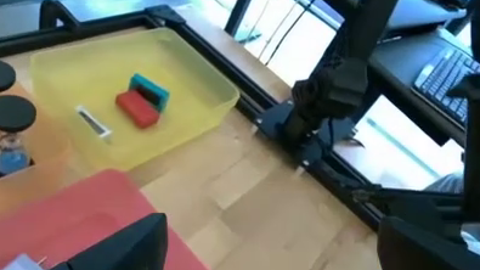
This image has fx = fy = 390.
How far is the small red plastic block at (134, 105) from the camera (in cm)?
60.9
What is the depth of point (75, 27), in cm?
64.8
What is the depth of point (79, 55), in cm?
56.8
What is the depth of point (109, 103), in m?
0.59
